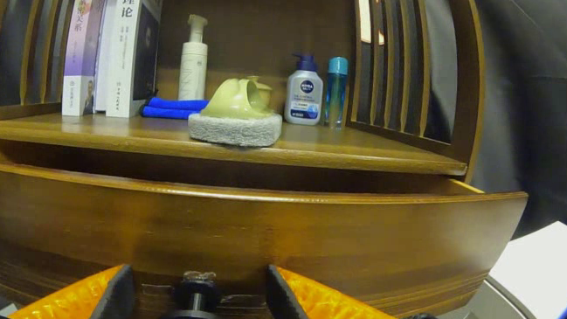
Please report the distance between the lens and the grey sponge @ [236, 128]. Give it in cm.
I'd estimate 21.5cm.

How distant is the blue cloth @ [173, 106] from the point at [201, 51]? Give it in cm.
Close to 13.2cm.

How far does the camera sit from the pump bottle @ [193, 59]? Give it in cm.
It's roughly 42.7cm from the lens.

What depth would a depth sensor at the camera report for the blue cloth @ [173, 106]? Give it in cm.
About 38.0cm from the camera.

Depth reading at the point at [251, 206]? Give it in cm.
Its depth is about 13.0cm.

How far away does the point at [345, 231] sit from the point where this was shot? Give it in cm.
14.3cm.

